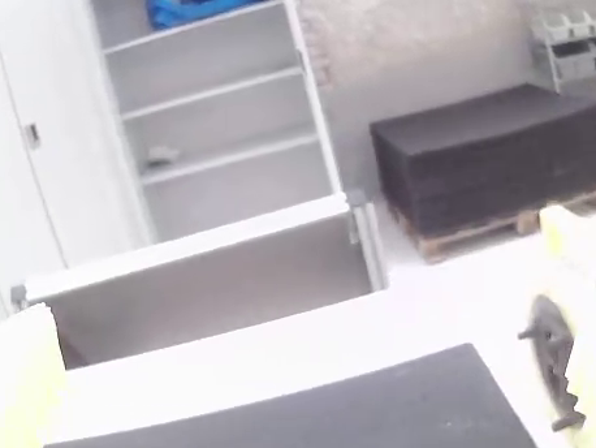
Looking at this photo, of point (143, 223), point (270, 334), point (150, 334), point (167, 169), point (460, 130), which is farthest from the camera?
point (167, 169)

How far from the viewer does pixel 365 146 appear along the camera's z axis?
3.908m

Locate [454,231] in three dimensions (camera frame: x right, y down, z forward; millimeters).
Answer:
(674, 32, 3052)

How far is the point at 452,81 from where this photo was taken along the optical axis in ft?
12.518

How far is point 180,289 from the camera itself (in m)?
1.483

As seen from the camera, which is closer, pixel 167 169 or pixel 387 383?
pixel 387 383

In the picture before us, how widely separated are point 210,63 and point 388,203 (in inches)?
46.90

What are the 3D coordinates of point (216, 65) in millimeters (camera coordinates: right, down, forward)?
(-411, -795, 3548)

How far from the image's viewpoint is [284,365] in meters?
0.980

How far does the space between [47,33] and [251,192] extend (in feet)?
4.410

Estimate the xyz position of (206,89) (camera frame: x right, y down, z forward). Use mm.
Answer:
(-464, -679, 3578)

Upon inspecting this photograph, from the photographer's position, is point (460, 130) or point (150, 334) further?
point (460, 130)

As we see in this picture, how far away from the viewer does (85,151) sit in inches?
133.35

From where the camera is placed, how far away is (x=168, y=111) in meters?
3.685

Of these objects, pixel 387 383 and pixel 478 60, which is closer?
pixel 387 383

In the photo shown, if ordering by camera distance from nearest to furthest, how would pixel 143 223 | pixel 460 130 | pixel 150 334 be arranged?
pixel 150 334 → pixel 460 130 → pixel 143 223

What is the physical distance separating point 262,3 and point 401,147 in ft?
3.280

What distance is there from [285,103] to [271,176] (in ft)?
1.264

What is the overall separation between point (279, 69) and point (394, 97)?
26.80 inches

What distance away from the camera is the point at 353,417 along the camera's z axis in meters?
0.803

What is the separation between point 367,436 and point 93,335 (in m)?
0.917

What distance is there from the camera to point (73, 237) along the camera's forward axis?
351.1 cm

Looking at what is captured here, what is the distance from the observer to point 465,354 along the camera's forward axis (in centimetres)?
86.6
